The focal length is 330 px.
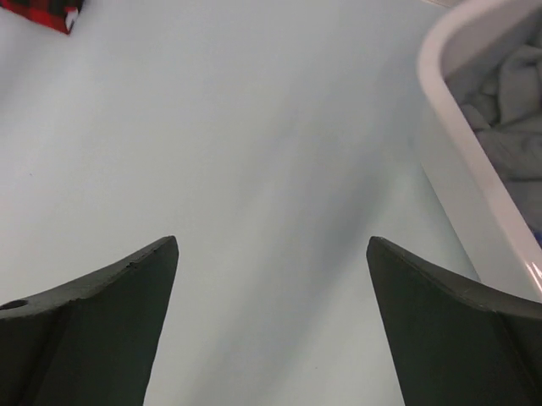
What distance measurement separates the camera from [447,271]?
0.316ft

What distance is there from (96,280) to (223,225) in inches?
11.97

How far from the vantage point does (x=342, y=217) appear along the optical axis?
0.378 meters

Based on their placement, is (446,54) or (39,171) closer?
(446,54)

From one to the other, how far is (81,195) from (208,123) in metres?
0.198

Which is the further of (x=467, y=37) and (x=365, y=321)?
(x=365, y=321)

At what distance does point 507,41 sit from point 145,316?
31.8 centimetres

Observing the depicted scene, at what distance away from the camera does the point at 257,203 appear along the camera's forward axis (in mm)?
393

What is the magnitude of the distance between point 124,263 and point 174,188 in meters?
0.321

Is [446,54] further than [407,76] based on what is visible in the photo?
No

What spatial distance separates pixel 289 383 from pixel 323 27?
16.95 inches

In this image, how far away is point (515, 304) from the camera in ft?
0.239

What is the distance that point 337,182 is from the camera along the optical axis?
386 millimetres

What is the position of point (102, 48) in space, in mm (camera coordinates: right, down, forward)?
(-244, -214, 475)

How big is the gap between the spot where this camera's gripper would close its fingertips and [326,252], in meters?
0.237

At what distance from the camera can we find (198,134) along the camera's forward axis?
0.424 m

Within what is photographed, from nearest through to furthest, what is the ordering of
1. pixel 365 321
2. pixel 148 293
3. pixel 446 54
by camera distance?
pixel 148 293, pixel 446 54, pixel 365 321

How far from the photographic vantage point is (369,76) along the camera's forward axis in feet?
1.324

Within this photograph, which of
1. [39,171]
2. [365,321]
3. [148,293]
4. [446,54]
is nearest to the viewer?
[148,293]

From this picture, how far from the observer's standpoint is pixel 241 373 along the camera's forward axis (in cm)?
37.3

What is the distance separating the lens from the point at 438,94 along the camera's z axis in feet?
0.711

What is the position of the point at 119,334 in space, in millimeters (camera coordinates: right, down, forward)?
(-44, 40, 95)

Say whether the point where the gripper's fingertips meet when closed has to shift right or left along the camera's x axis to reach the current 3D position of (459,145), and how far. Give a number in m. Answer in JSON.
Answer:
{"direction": "right", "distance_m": 0.121}

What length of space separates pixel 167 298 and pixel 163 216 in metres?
0.294

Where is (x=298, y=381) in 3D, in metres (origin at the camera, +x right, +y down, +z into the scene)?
(0.028, 0.202, 0.361)

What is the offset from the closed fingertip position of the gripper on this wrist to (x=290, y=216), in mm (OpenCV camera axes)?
(21, 4, 237)

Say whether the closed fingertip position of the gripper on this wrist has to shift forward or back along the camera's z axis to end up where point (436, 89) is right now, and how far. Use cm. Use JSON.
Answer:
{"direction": "forward", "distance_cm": 6.8}
